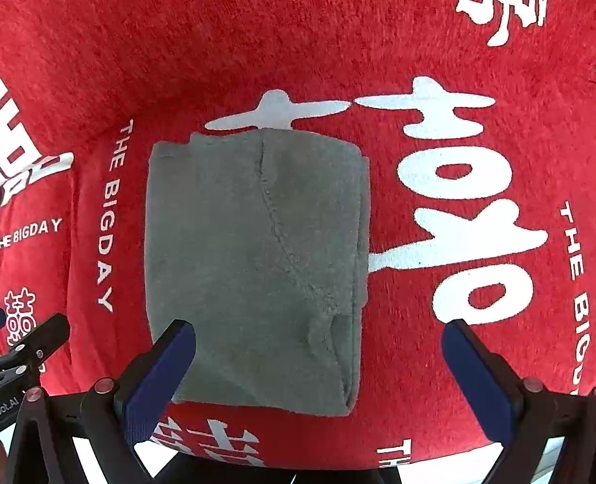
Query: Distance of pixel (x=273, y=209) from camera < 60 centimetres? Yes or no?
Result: yes
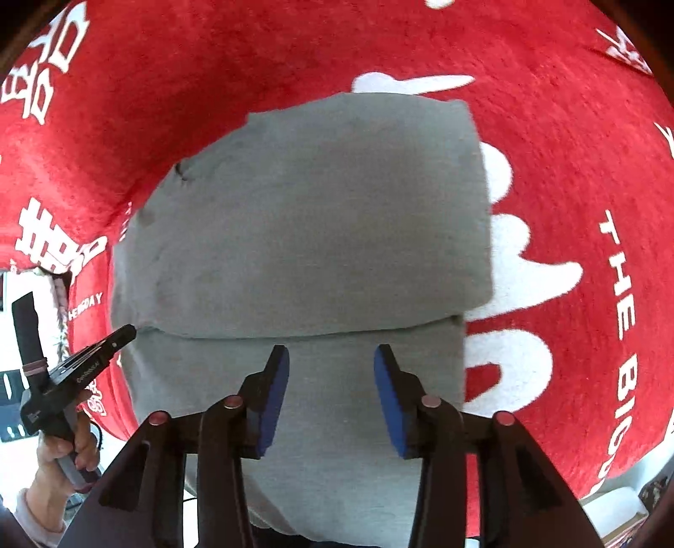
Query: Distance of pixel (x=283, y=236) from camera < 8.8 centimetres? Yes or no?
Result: no
